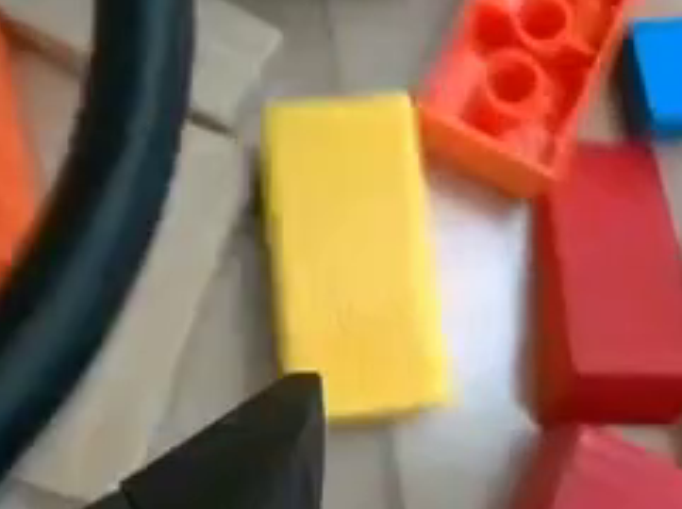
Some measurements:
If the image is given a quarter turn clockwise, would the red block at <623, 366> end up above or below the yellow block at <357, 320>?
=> below
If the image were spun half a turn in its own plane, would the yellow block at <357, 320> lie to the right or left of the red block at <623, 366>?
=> right
